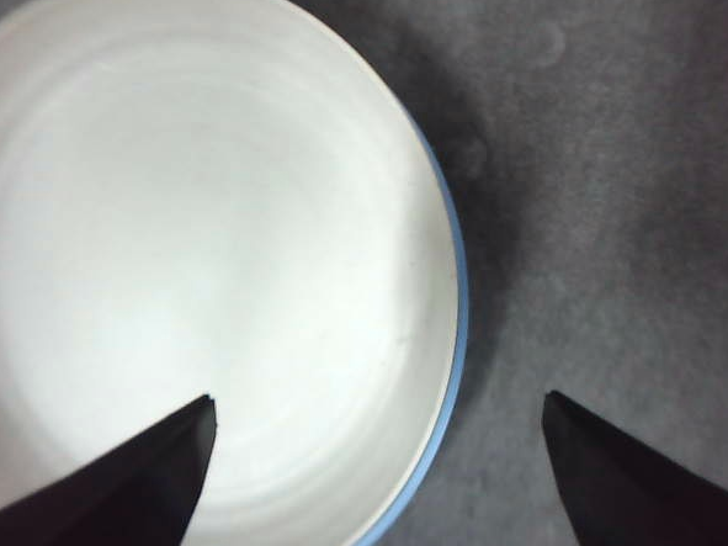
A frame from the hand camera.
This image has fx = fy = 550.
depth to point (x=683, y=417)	0.166 metres
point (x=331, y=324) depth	0.198 metres
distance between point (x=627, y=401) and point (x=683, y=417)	0.016 metres
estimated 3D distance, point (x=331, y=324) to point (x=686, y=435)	0.118 metres
